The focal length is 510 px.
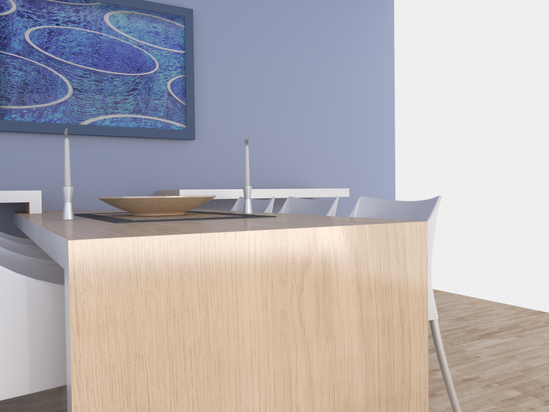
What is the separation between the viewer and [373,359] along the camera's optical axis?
1.42 meters

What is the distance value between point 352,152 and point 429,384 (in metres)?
2.50

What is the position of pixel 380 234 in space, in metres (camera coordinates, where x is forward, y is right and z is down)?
(1.42, 0.30, 0.08)

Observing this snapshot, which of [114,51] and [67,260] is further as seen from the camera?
[114,51]

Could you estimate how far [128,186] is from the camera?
3.38 meters

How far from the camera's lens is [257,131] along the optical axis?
3.86 m

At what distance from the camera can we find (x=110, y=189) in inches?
131

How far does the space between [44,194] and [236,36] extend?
176 cm

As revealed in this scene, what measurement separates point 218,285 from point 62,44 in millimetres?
2541

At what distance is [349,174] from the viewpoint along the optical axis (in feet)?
14.1

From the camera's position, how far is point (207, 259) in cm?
117

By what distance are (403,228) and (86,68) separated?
2490 millimetres

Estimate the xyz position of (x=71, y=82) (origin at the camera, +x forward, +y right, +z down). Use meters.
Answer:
(3.14, -1.25, -0.77)

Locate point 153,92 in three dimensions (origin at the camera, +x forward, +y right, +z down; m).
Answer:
(3.39, -0.81, -0.76)

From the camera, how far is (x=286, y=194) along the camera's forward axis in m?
3.46

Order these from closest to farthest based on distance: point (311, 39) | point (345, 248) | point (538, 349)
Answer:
point (345, 248) → point (538, 349) → point (311, 39)

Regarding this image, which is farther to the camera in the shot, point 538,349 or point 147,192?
point 147,192

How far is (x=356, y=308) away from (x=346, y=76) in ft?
10.6

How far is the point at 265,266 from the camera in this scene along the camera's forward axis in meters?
1.24

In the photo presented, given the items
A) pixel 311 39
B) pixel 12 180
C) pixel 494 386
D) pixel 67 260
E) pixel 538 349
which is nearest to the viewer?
pixel 67 260

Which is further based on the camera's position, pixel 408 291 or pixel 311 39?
pixel 311 39

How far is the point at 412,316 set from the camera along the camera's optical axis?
1.49m

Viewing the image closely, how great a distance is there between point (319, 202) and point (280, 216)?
62 centimetres
